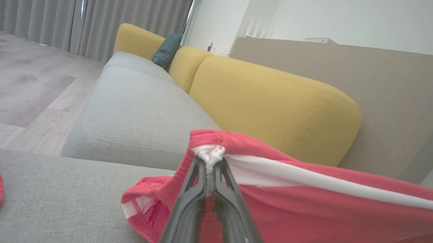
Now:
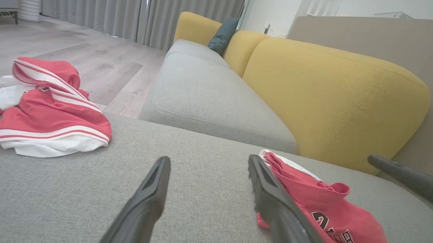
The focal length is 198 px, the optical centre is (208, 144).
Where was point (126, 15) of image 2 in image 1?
[56, 22]
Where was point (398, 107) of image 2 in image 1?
[337, 125]
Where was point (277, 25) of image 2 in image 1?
[219, 44]
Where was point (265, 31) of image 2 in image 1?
[208, 48]
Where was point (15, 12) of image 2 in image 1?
out of view
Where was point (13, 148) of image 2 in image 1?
out of view
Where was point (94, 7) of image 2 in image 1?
[16, 11]
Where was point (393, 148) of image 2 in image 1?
[334, 162]
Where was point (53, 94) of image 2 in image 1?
out of view
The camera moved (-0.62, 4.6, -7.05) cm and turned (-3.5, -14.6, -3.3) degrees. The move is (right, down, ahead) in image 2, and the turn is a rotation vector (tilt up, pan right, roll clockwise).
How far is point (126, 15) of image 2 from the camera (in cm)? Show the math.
Match in image 1: (56, 22)
Lens distortion: too large to triangulate
Estimated depth: about 312.5 cm
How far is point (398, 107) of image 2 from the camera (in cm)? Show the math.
Match in image 1: (337, 125)
Lens distortion: too large to triangulate
Estimated depth: about 58.5 cm
